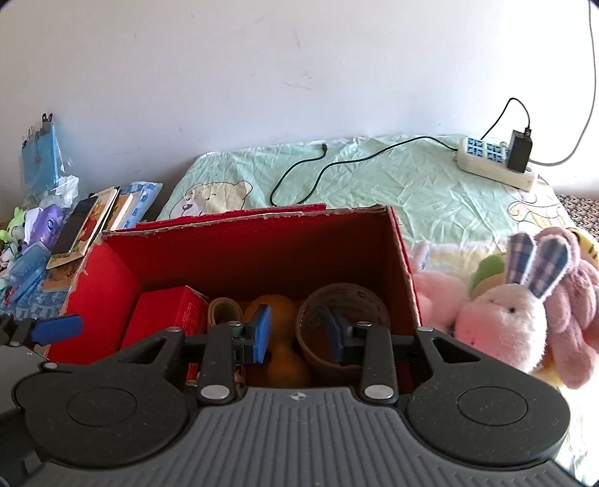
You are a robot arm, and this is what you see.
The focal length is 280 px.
Operator: the surface at [122, 235] vs the surface at [228, 18], which is further away
Robot: the surface at [228, 18]
Operator: the surface at [515, 355] vs the surface at [371, 368], which is further away
Robot: the surface at [515, 355]
Operator: the surface at [100, 93] vs the surface at [153, 227], which is further away
Robot: the surface at [100, 93]
Operator: Distance from the surface at [100, 93] to the surface at [153, 227]?
Robot: 50.7cm
Operator: i need the depth for the surface at [497, 284]
Robot: 18.8cm
Operator: Distance between the surface at [122, 235] and the surface at [228, 18] please
Robot: 40.1cm
Operator: I need the actual distance from the surface at [497, 284] to the surface at [371, 368], not the on-screen one.
Robot: 18.9cm
